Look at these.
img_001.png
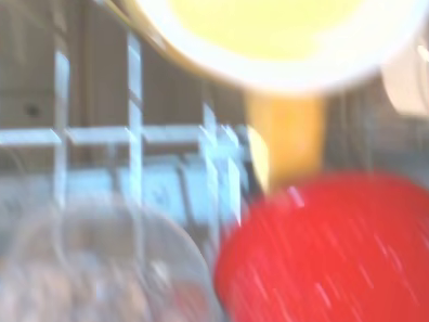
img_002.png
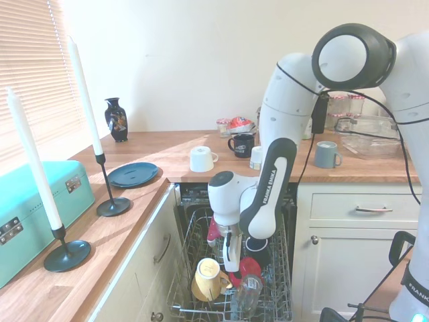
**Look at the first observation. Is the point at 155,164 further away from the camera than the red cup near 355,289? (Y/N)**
Y

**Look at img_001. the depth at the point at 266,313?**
21.4 cm

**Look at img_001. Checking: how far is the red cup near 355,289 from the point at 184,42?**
9.3 cm

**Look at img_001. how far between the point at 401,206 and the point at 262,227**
4.7 cm

